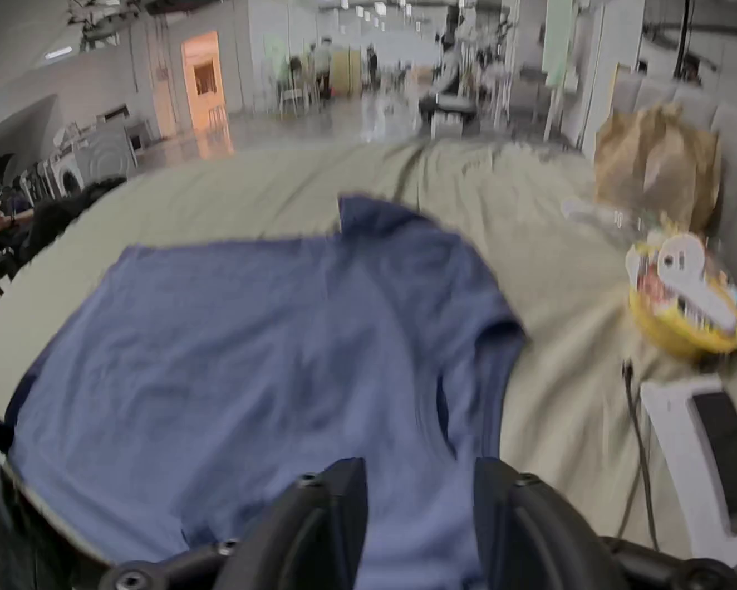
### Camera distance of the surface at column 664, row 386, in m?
About 0.212 meters.

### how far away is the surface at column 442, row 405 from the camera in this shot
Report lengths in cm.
That's 24.5 centimeters.

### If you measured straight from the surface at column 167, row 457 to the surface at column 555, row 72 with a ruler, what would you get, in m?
Somewhere around 4.284 meters.

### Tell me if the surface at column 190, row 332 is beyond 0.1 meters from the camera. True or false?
true

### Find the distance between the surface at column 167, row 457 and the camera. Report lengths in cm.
22.4 centimeters or so.

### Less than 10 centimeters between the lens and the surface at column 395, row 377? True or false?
false

